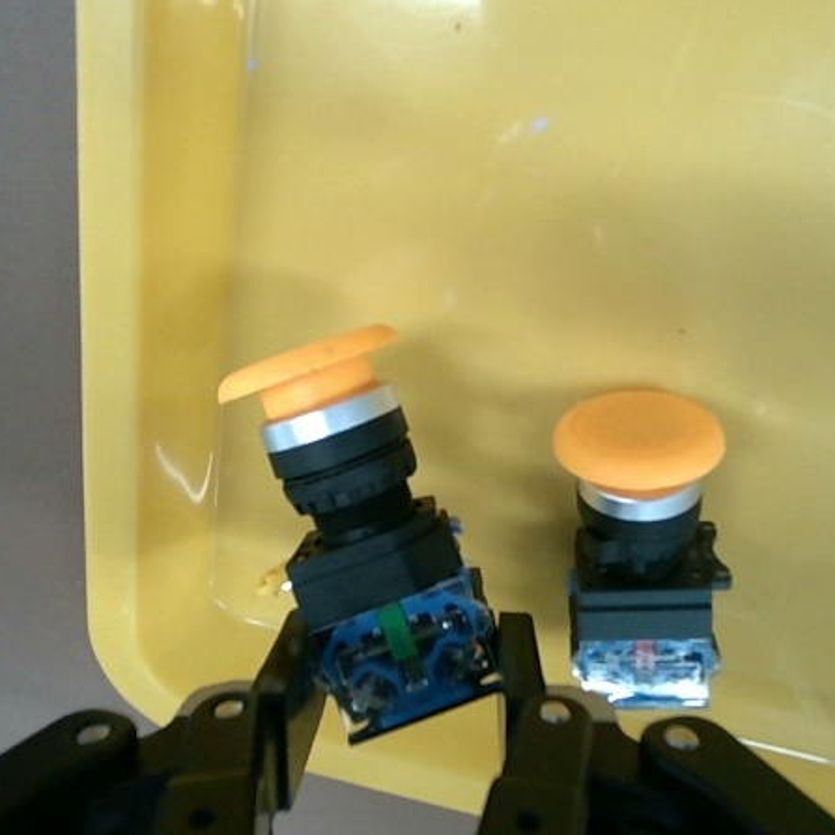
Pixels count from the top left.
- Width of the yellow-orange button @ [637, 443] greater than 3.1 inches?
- No
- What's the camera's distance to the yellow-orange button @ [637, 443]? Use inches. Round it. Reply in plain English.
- 7 inches.
